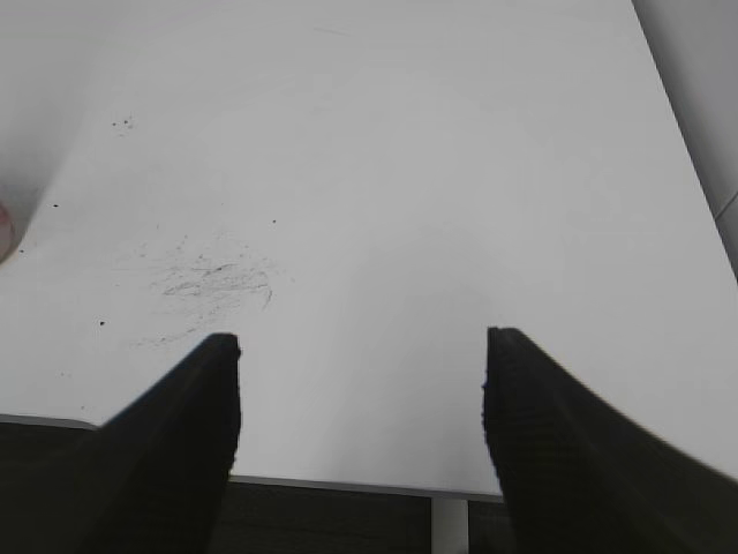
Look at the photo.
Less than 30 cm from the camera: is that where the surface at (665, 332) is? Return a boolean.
false
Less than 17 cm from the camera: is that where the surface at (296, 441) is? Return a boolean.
false
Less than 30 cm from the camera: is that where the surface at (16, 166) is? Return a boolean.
false
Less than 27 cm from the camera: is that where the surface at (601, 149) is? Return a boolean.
false
